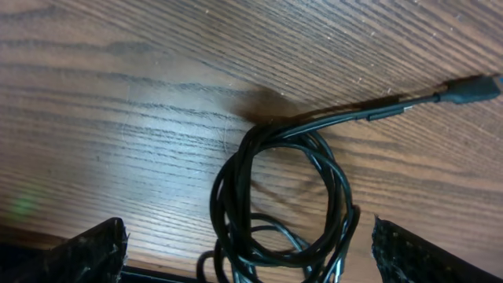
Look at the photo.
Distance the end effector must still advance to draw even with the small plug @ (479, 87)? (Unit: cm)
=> Around 8.7 cm
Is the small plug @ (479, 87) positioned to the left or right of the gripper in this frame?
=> Right
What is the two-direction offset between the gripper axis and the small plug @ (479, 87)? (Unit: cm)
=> Right: 14.3 cm, up: 3.3 cm
